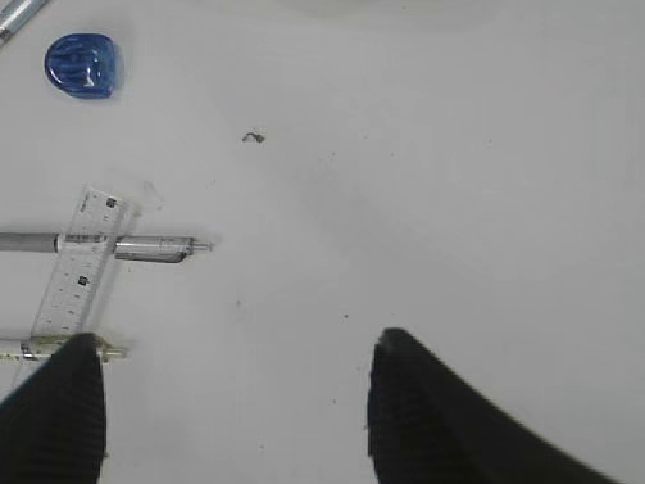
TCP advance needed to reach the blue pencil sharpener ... 28.8cm
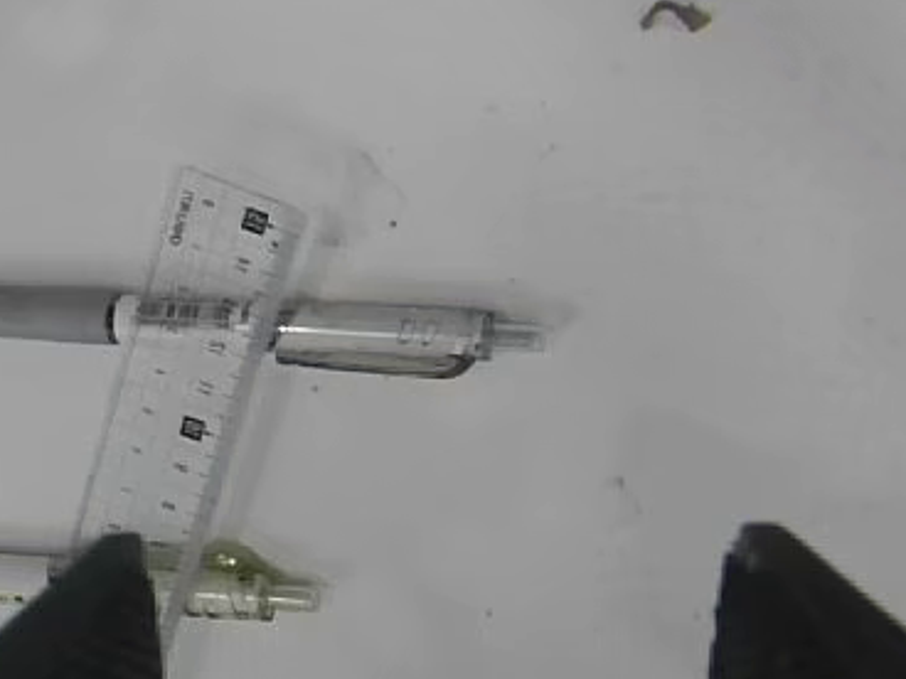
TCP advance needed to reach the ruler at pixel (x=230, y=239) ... 15.1cm
